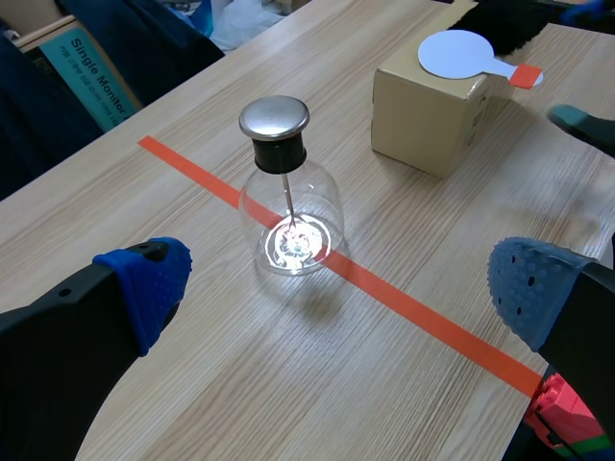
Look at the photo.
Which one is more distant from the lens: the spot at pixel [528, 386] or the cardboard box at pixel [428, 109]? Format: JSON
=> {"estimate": "cardboard box at pixel [428, 109]"}
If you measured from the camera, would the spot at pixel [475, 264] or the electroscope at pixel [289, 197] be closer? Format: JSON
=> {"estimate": "electroscope at pixel [289, 197]"}
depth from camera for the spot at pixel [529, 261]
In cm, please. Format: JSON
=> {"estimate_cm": 9.2}
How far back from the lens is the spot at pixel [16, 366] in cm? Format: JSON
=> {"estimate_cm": 6.1}
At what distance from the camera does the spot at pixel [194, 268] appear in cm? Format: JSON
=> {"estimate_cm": 38.0}
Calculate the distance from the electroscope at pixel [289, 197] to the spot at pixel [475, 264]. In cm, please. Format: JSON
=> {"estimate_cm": 18.4}
